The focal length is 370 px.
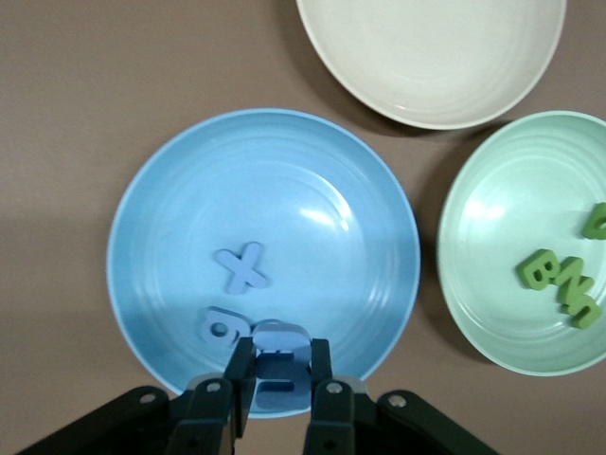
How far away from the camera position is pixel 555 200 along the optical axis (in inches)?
11.56

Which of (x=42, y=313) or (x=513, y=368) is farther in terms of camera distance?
(x=513, y=368)

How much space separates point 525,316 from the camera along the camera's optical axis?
0.296 metres

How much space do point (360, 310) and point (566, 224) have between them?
189 mm

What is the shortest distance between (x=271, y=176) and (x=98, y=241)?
0.119m

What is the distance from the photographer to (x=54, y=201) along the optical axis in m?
0.229

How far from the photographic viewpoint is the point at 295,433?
26.7cm

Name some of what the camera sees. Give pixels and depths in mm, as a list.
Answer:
- blue letter (276,364): 143 mm

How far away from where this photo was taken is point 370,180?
9.77 inches

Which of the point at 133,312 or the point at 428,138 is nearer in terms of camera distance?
the point at 133,312

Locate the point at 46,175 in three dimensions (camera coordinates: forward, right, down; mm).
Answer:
(228, -162, -35)

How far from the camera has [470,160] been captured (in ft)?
0.804

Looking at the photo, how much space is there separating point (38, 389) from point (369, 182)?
25.4 centimetres

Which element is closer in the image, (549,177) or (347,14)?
(347,14)

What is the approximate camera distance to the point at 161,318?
23.3cm

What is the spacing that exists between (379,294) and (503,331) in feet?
0.369

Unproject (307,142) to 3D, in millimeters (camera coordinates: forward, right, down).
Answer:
(242, 1, -58)

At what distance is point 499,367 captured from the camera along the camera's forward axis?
0.975 feet
